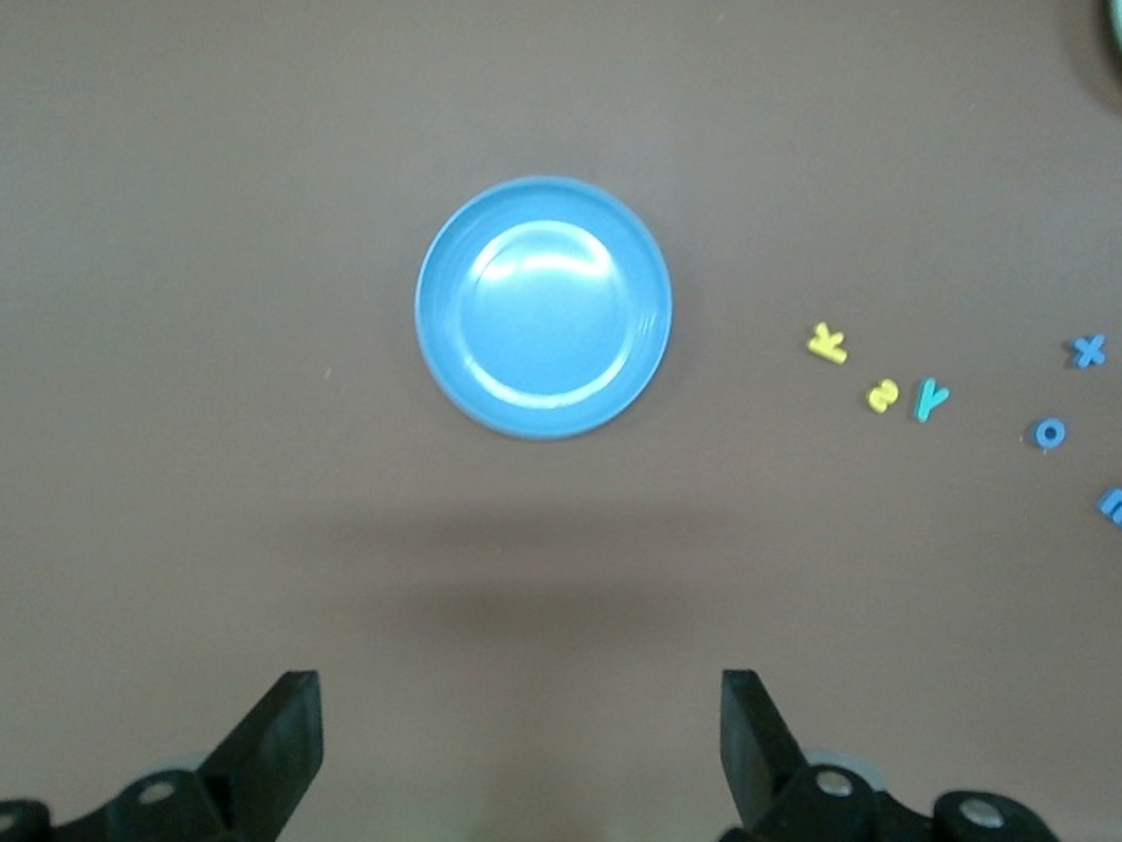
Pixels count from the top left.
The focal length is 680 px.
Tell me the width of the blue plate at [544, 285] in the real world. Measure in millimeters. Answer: I'd estimate 197 mm.
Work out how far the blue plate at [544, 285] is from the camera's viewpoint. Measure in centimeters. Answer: The blue plate at [544, 285] sits about 53.9 cm away.
